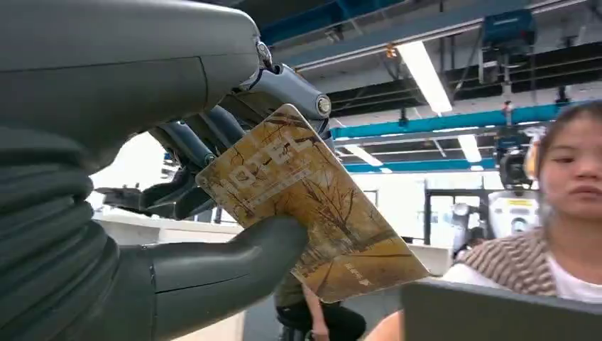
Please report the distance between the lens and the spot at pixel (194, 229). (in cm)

~55.1 centimetres.

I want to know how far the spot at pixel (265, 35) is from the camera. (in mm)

~2888 millimetres.

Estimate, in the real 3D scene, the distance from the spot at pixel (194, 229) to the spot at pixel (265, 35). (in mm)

~2723 millimetres.

